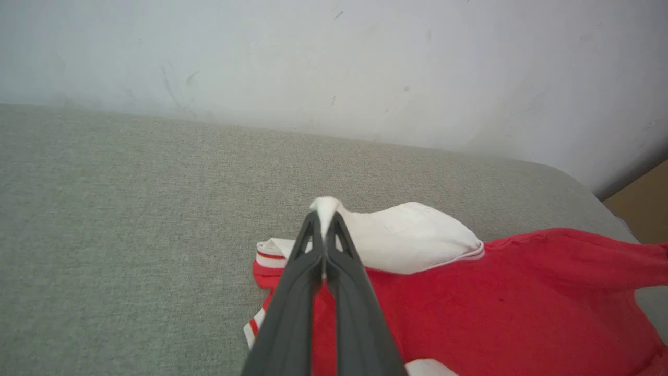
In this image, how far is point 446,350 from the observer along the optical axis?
0.580 feet

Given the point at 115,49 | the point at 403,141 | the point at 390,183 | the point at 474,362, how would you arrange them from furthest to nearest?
1. the point at 403,141
2. the point at 115,49
3. the point at 390,183
4. the point at 474,362

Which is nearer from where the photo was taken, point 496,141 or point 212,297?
point 212,297

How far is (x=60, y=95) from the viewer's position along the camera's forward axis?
374 millimetres

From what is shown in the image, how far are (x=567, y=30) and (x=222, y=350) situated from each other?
0.639 m

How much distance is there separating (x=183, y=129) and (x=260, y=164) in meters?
0.106

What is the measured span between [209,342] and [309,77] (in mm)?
377

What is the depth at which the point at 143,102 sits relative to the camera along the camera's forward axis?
0.404m

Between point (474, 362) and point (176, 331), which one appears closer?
point (176, 331)

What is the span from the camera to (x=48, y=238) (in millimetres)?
170

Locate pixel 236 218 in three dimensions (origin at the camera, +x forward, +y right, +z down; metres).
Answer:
(0.217, -0.080, 0.029)

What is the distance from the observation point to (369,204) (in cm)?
26.6

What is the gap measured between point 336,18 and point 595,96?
0.602 meters

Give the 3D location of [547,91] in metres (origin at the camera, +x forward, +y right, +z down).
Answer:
(0.496, 0.443, -0.190)

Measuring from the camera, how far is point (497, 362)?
179 mm

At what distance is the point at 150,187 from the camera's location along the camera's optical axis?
0.219 meters

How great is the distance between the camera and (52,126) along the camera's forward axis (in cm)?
25.0

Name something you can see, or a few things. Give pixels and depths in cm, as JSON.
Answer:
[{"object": "wall", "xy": [334, 62], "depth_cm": 39.9}]
